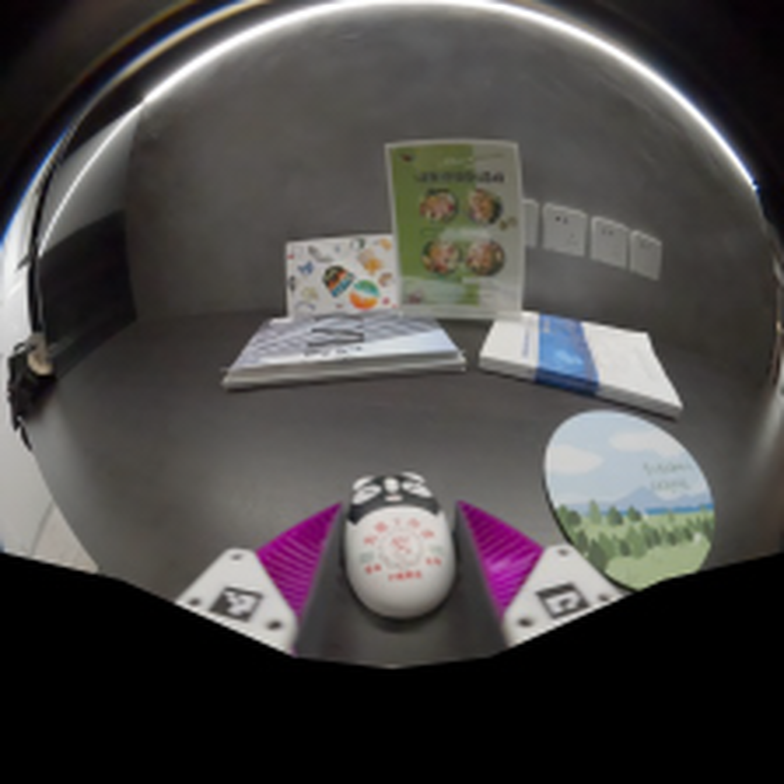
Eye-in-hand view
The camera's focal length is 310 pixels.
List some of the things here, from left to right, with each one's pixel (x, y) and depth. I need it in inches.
- stack of magazines: [309, 348], 16.3 in
- green menu sign: [456, 204], 16.2 in
- white wall socket: [565, 229], 17.3 in
- white and blue book: [589, 358], 14.1 in
- white wall socket: [610, 243], 16.7 in

